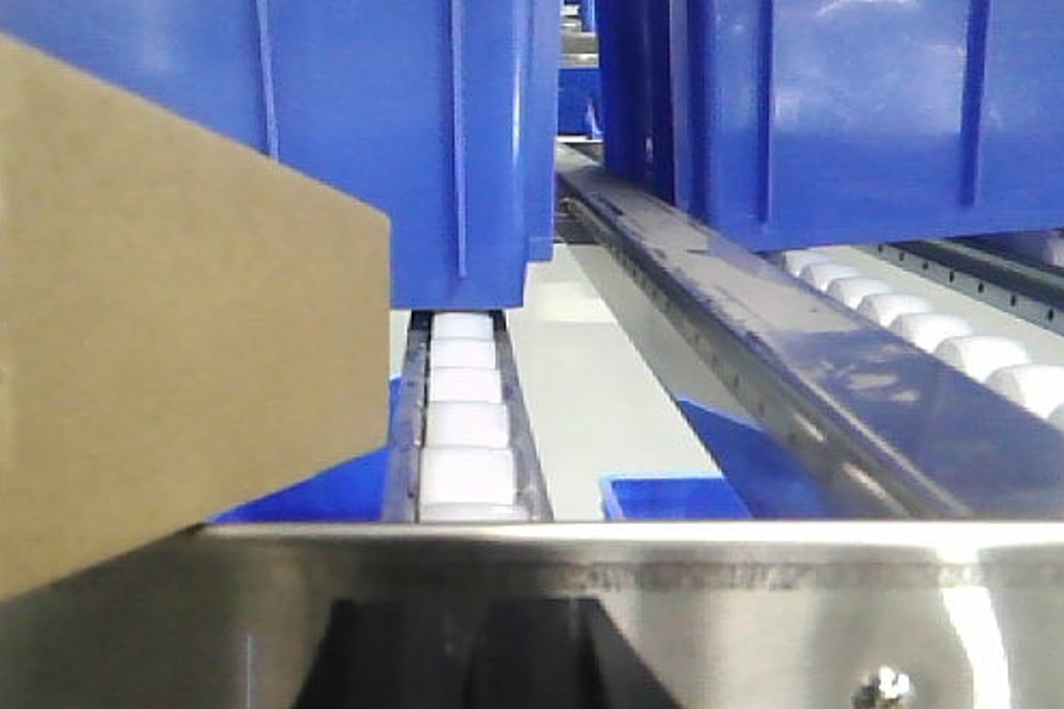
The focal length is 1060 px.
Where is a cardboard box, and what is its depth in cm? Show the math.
Position in the image: (70, 324)
Edge pixels: (76, 72), (76, 570)
Size in the image = 570 - 72 = 498 px
Physical size ≈ 5.3 cm
Depth = focal length × physical size / size in the image = 1060 × 5.3 / 498 = 11.3 cm
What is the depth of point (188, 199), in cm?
13.9
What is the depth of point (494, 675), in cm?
9.8
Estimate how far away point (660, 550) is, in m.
0.15
